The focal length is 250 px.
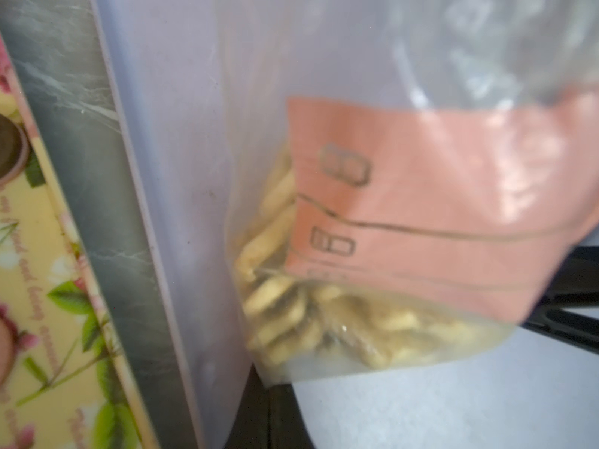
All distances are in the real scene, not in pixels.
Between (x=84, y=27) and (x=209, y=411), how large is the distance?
17.4 centimetres

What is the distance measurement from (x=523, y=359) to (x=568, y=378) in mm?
21

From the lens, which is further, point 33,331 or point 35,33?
point 35,33

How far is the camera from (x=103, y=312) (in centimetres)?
7.7

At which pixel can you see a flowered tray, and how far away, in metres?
(16,272), 0.084 metres

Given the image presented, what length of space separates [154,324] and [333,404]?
0.251 ft

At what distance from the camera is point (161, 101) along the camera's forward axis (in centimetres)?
10.9

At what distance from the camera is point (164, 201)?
101mm

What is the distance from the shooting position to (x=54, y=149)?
98mm

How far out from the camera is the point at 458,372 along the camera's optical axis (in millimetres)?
116

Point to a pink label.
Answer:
(424, 202)

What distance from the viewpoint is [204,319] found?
0.096m

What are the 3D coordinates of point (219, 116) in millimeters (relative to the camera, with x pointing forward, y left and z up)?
(114, 38, 48)

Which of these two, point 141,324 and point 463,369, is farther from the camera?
point 463,369

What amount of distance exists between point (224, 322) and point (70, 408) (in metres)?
0.059

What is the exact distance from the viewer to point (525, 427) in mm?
118

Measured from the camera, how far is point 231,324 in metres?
0.099

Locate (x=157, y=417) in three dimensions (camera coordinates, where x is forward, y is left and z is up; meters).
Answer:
(0.089, 0.053, -0.067)
